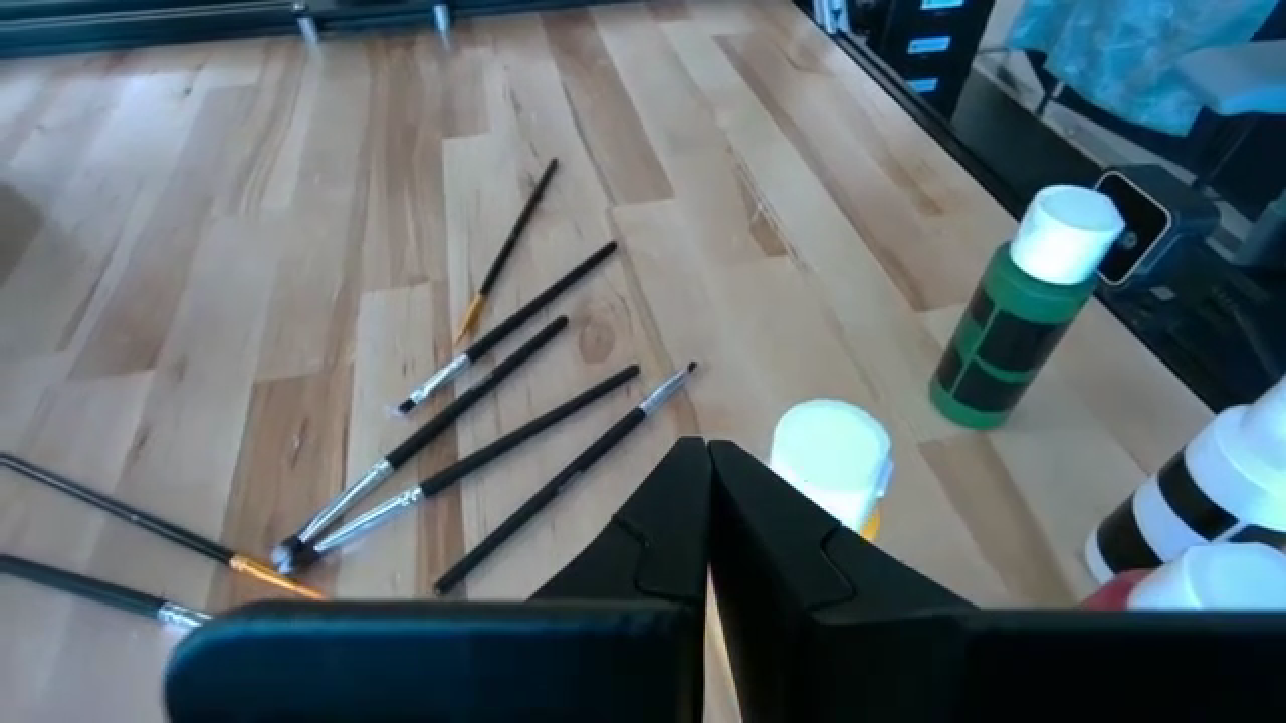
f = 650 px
Would the green bottle at pixel [1015, 310] have to move leftward in the picture to reach its centre? yes
After swapping the positions of the green bottle at pixel [1015, 310] and the thin brushes in an editor, which side of the green bottle at pixel [1015, 310] is the thin brushes on, left or right? right
